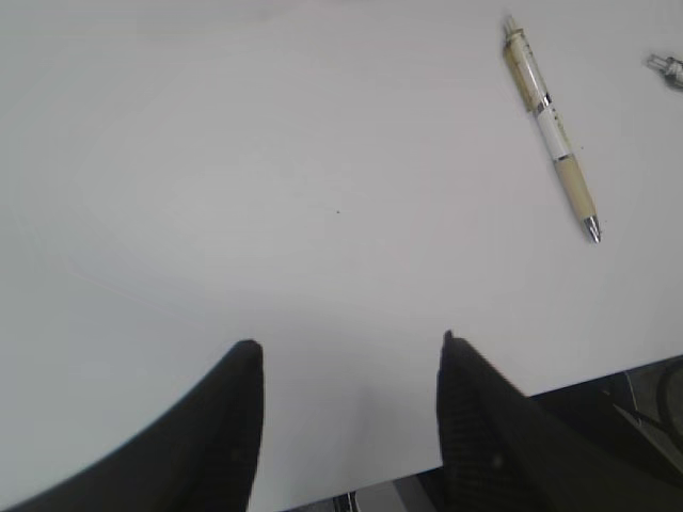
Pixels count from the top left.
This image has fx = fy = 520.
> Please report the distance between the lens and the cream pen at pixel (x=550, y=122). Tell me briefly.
Maybe 12.6 in.
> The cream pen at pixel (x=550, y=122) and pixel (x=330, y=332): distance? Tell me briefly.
Estimated: 7.2 in.
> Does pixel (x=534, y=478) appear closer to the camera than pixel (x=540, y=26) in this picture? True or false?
true
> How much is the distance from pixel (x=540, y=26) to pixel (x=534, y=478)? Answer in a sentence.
I'd say 12.9 in.
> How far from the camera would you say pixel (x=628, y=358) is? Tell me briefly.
About 12.6 in from the camera.
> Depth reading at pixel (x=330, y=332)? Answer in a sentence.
I'd say 12.1 in.
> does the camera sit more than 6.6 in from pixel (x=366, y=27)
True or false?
true
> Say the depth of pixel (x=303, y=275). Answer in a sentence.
The camera is 12.1 in from pixel (x=303, y=275).
